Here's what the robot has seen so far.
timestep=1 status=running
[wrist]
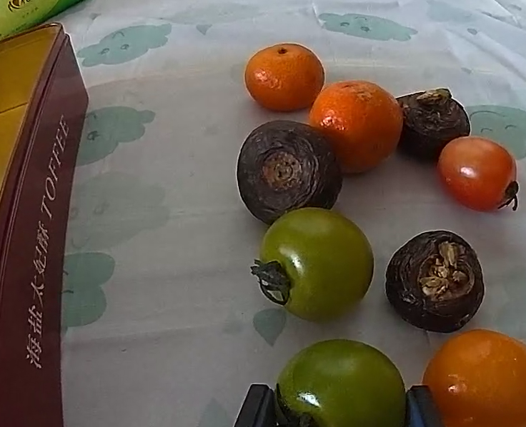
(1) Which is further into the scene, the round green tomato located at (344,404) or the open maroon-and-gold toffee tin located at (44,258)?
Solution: The open maroon-and-gold toffee tin.
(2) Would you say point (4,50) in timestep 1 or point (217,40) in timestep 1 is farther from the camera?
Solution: Point (217,40) in timestep 1.
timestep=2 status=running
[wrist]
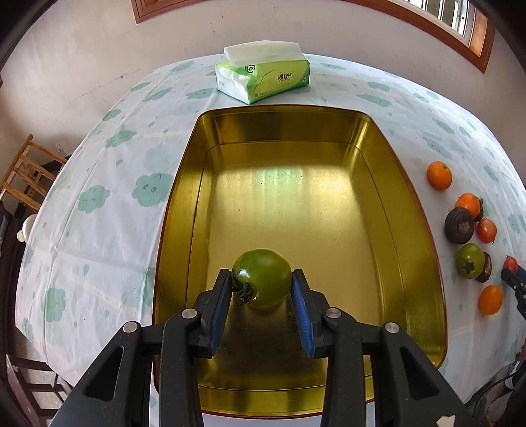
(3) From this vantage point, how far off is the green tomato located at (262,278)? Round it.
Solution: 11 cm.
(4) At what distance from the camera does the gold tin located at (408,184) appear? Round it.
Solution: 13 cm.
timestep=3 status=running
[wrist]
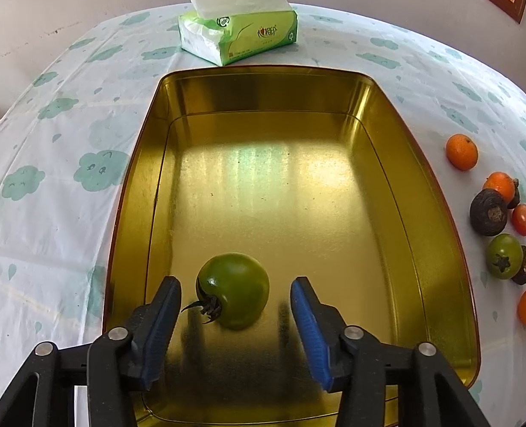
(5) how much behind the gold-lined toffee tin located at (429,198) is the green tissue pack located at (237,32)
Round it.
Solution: 11 cm.
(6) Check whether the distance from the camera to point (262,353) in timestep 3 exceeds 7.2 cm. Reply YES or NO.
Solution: YES.
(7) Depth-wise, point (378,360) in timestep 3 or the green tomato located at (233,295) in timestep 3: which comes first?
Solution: Point (378,360) in timestep 3.
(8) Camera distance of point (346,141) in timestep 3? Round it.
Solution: 21 cm.
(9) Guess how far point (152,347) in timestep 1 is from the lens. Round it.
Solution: 15 cm.
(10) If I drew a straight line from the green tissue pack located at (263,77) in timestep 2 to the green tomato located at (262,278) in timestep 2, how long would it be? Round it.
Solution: 27 cm.
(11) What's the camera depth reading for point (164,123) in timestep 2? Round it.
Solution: 25 cm.
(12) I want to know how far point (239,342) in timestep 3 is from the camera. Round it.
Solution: 13 cm.
